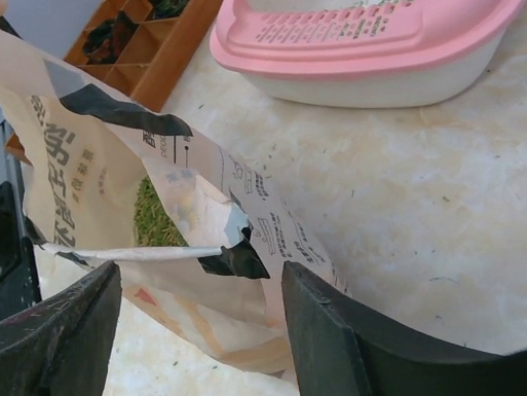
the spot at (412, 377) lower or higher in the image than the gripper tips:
lower
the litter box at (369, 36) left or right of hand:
right
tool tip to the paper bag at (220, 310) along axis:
0.01 meters
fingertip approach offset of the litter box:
0.22 meters
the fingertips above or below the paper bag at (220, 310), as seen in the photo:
above
